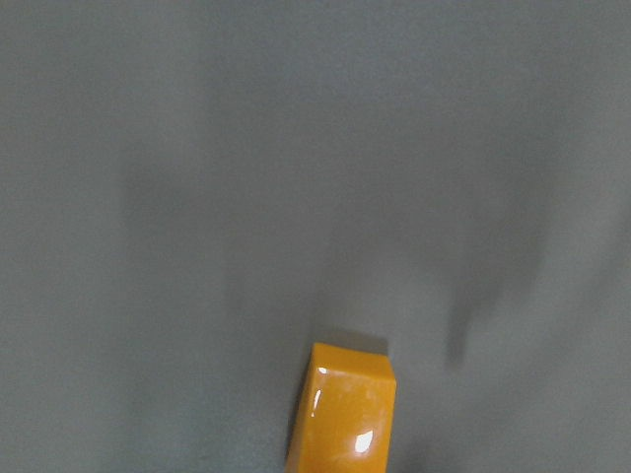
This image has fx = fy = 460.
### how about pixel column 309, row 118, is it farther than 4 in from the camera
yes

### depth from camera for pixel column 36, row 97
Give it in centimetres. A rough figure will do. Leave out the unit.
16

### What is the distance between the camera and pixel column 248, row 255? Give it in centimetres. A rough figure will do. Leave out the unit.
18

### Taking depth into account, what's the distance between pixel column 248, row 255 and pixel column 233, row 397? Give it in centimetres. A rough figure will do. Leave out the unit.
6

